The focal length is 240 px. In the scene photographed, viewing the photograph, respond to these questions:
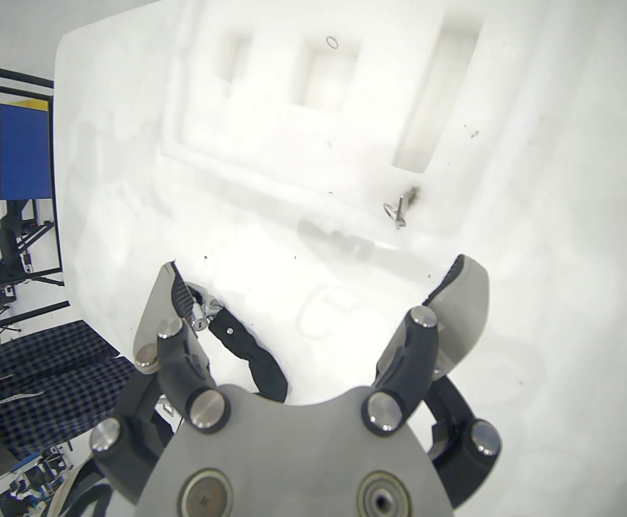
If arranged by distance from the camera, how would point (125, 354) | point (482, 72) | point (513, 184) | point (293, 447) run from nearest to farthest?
point (293, 447) < point (482, 72) < point (513, 184) < point (125, 354)

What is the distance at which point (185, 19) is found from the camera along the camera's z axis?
263 millimetres

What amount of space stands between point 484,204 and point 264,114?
0.182 m

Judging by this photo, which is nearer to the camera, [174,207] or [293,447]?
[293,447]

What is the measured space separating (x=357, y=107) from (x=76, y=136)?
1.754 feet

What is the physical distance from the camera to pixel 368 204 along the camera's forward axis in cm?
17.7

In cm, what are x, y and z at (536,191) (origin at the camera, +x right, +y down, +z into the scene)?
(16.9, -4.2, 15.6)

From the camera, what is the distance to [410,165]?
0.161 metres

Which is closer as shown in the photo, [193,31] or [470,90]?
[470,90]

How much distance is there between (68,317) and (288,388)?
106.23 inches

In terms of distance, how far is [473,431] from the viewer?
0.211 ft

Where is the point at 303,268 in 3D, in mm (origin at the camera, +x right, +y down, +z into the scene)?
(-1, 20, 253)

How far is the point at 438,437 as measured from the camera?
2.93 inches

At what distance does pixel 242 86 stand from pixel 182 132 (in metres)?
0.134

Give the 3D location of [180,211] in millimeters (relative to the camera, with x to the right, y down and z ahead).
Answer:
(-169, -52, 320)

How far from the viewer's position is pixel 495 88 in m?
0.133

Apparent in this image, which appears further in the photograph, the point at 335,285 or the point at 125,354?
the point at 125,354

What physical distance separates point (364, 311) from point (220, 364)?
0.782ft

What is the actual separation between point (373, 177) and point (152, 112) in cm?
32.6

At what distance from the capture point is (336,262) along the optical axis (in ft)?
0.773

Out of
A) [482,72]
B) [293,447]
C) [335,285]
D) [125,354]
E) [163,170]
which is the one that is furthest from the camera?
[125,354]

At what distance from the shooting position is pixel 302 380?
0.921 ft

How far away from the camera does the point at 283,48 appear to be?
0.186 metres
